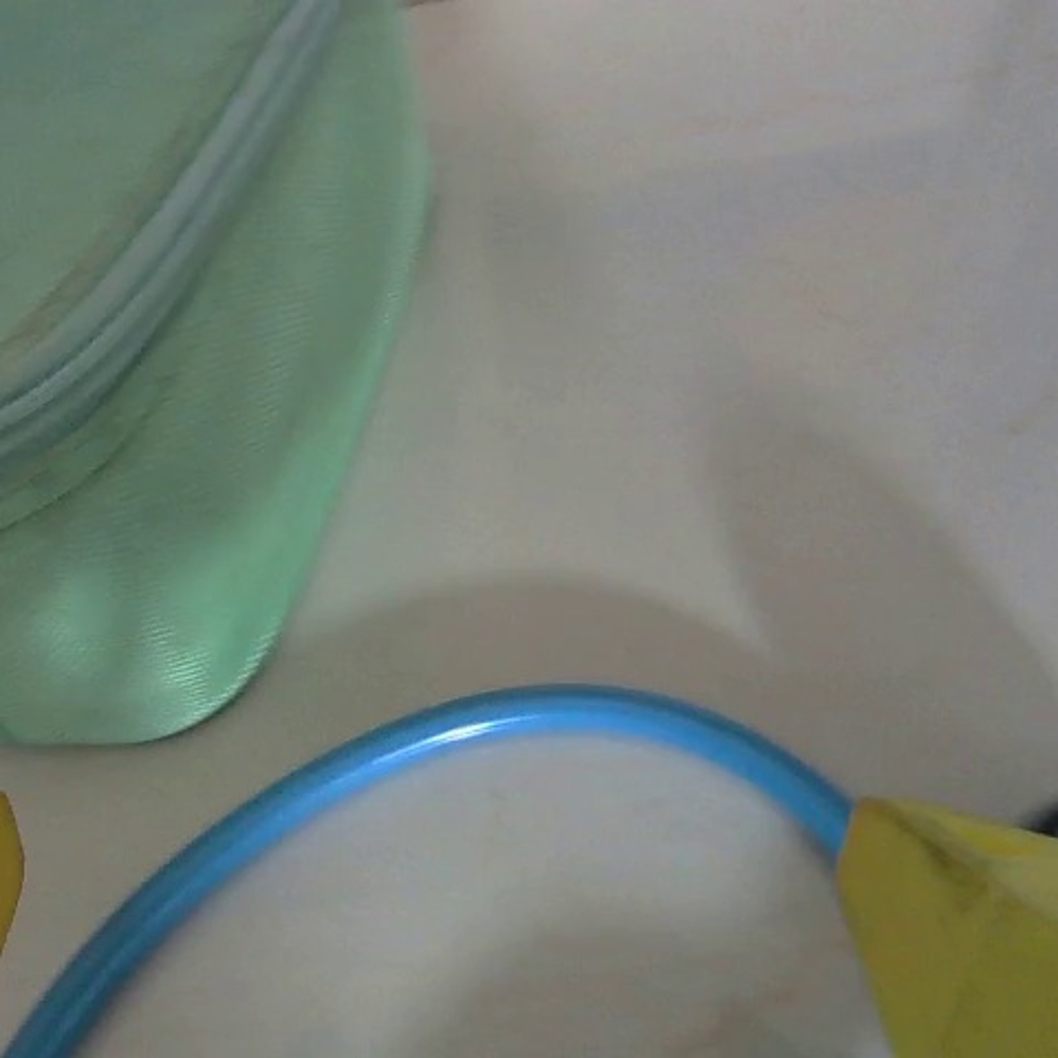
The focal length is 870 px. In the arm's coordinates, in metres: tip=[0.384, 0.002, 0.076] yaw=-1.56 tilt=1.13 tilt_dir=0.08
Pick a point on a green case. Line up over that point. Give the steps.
Green case: pixel (49, 333)
Going straight down, the gripper lands at: (480, 961)
Error right in the picture ~ -0.048 m
Error up in the picture ~ 0.060 m
Picture right, in the arm's axes = (cos(yaw), sin(yaw)) = (cos(-1.56), sin(-1.56)) = (0.011, -1.000)
Picture up, in the arm's axes = (-sin(yaw), cos(yaw)) = (1.000, 0.011)
Move = error right * picture right + error up * picture up = -0.048 * (0.011, -1.000) + 0.060 * (1.000, 0.011) = (0.059, 0.049) m
Target = tip + move = (0.384, 0.002) + (0.059, 0.049) = (0.443, 0.051) m
Length of the move = sqrt(0.059**2 + 0.049**2) = 0.077 m
Lined up to begin with (within 0.02 m)? 0.077 >= 0.02, so no
